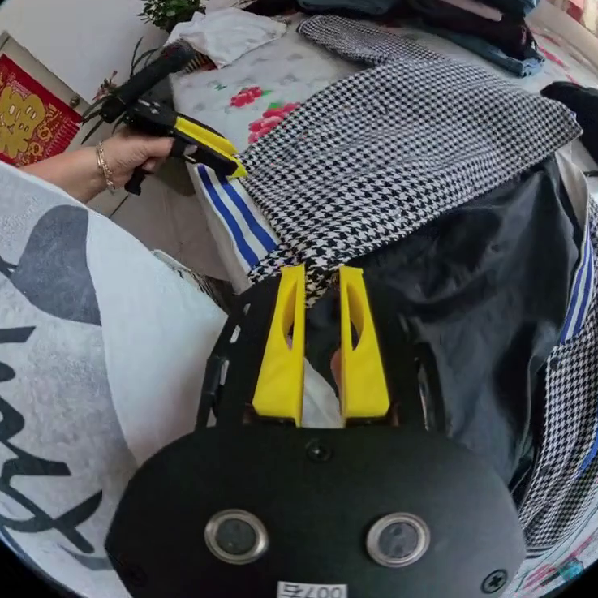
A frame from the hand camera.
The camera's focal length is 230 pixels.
(1) Quick sanity check: point column 372, row 402 more than 10 cm out from the camera?
Solution: No.
(2) Quick sanity check: point column 396, row 453 more than 10 cm out from the camera?
Solution: No.
(3) Quick sanity check: point column 385, row 440 more than 9 cm out from the camera?
Solution: No.
